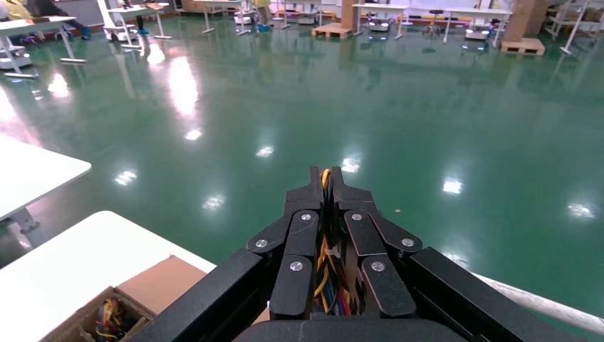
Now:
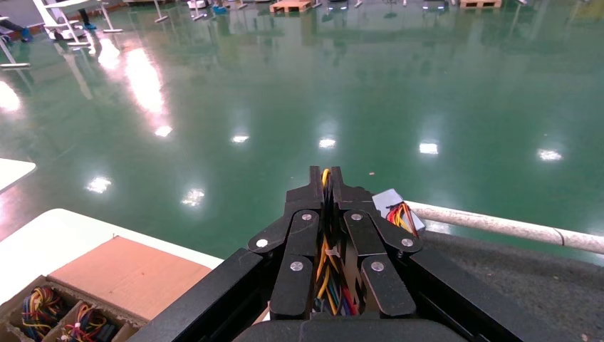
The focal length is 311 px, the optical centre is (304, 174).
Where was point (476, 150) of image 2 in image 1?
[503, 198]
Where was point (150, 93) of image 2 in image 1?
[187, 99]
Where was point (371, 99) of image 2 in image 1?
[401, 132]
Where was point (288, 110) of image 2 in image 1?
[319, 133]
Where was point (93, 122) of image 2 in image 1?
[134, 123]
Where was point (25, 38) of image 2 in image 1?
[84, 36]
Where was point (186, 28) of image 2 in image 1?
[229, 42]
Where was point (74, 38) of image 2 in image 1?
[128, 41]
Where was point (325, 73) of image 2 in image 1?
[358, 100]
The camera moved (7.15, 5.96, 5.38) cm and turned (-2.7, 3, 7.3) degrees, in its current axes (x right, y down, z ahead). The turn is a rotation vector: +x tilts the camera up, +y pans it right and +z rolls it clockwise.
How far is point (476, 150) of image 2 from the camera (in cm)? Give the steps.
Same point in image 1: (503, 198)
Lens distortion: small
Corrected for the turn = (503, 198) rotated by (2.7, -3, -7.3) degrees = (481, 159)
Disparity in y = 159 - 150 = 9 px, too small to triangulate
Depth by eye ≈ 218.8 cm
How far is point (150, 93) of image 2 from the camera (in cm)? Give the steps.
Same point in image 1: (187, 99)
Lens distortion: small
Corrected for the turn = (187, 99) rotated by (2.7, -3, -7.3) degrees = (157, 99)
Disparity in x = 157 - 150 = 7 px, too small to triangulate
Depth by eye ≈ 330.5 cm
